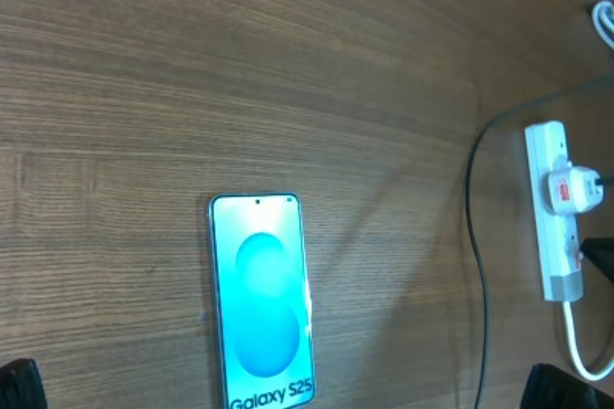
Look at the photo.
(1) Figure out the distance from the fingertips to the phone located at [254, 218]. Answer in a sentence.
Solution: It's 9.2 inches.
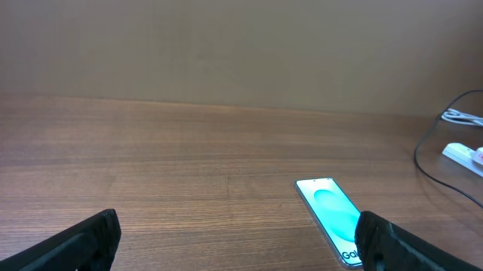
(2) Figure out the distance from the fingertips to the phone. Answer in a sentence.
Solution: It's 11.2 inches.
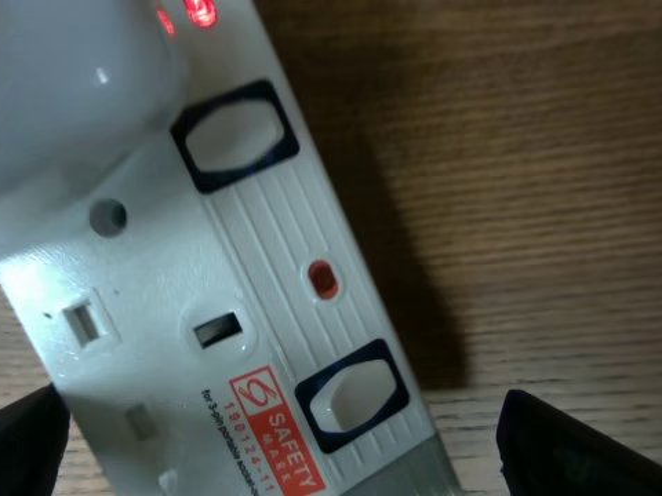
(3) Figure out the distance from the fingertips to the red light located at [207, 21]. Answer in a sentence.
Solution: It's 3.1 inches.
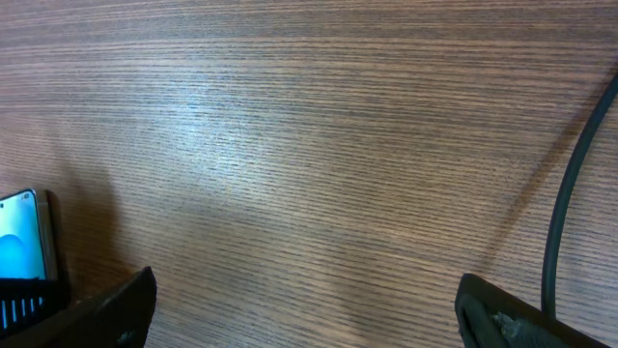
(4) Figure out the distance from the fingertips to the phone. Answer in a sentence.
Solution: It's 8.2 inches.
